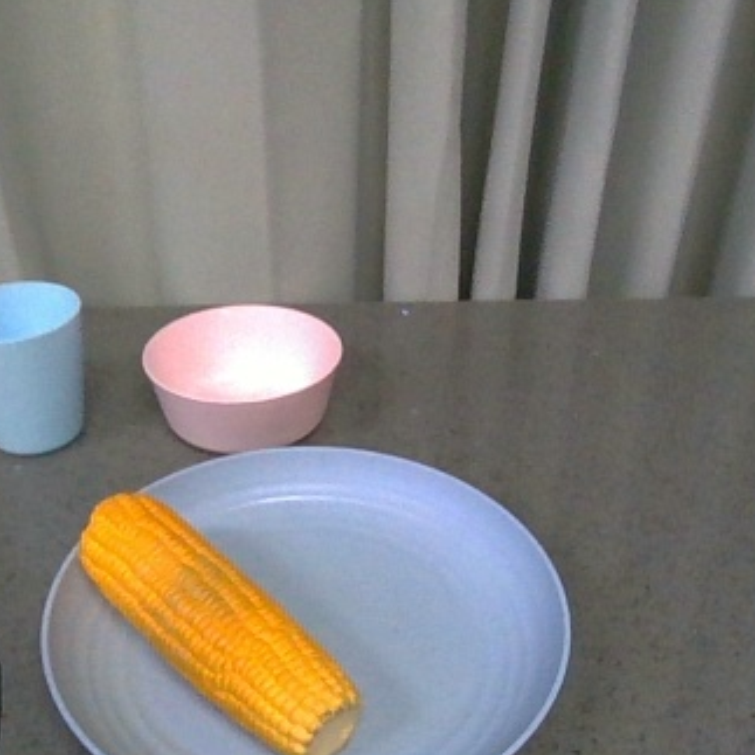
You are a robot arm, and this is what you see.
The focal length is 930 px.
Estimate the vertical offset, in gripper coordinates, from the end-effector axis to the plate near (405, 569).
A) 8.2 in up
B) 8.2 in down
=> B)
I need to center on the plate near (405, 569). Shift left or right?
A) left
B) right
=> B)
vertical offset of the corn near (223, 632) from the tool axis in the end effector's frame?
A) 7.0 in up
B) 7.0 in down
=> B)
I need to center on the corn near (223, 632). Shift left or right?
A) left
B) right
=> A)
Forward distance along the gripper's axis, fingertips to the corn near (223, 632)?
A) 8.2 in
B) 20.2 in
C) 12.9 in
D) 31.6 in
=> A)
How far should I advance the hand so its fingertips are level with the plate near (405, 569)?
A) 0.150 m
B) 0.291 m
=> B)
